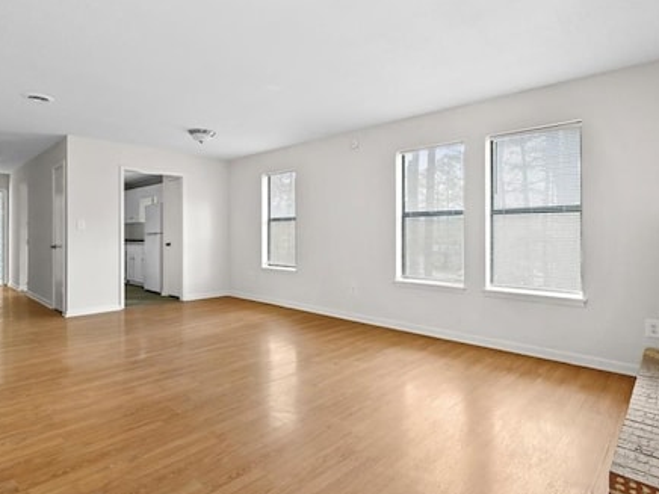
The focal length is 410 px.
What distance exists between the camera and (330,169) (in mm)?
5577

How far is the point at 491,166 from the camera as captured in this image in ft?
13.6

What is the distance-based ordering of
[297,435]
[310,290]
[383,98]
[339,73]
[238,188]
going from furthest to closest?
[238,188] → [310,290] → [383,98] → [339,73] → [297,435]

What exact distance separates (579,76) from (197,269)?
580 cm

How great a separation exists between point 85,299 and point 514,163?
559cm

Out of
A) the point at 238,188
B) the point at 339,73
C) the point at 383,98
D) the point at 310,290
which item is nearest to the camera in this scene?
the point at 339,73

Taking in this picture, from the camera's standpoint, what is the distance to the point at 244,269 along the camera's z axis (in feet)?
23.0

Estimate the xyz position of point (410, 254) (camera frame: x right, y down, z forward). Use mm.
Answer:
(932, 78, 4851)

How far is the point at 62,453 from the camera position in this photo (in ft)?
6.67

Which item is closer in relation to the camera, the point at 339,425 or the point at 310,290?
the point at 339,425

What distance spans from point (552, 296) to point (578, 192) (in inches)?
36.7

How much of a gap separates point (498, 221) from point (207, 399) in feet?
10.2

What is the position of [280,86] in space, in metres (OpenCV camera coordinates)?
(-0.45, -1.45, 3.59)

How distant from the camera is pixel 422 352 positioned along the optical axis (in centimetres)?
395

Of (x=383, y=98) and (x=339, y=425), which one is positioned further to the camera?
(x=383, y=98)

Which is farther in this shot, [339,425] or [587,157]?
[587,157]

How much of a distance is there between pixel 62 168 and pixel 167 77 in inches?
125

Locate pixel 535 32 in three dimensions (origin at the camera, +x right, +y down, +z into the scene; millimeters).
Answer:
(1341, -1411, 2711)

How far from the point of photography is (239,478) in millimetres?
1891

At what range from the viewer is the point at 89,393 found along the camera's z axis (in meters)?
2.80

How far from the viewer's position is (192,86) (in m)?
3.54

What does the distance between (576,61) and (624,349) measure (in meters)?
2.29

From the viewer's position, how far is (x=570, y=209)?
3.69 meters
